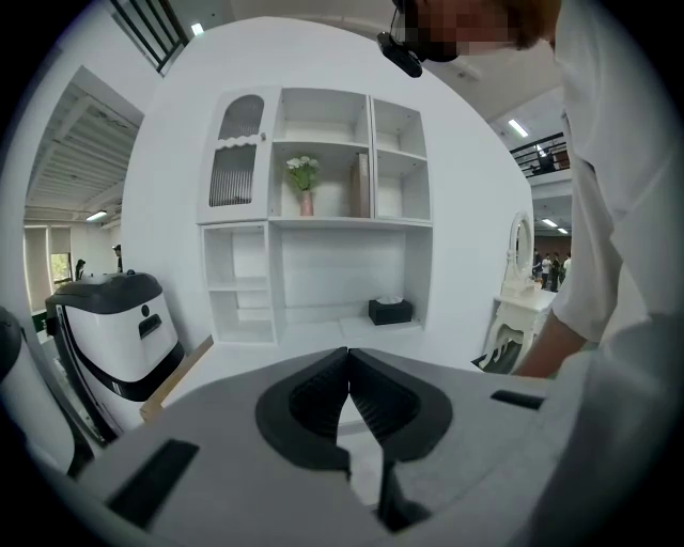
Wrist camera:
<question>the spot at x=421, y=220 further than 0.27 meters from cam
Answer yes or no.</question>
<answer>Yes</answer>
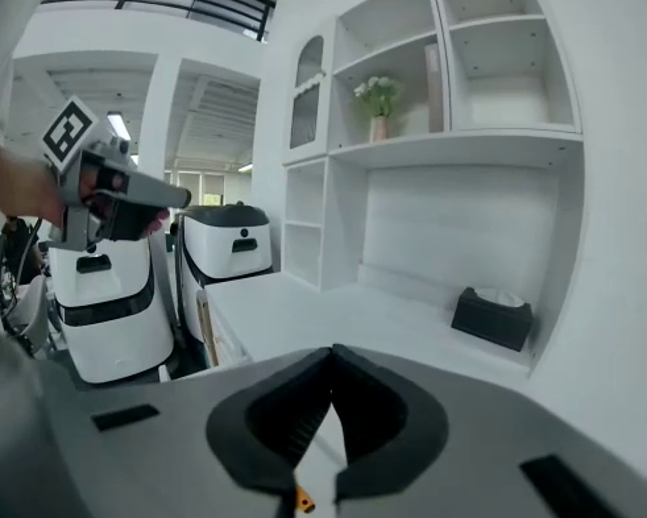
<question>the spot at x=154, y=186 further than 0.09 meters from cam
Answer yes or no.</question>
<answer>Yes</answer>
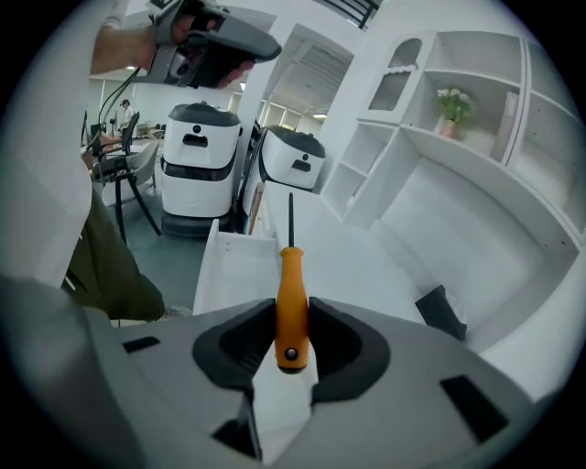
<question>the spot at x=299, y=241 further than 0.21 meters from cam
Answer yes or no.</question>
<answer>Yes</answer>
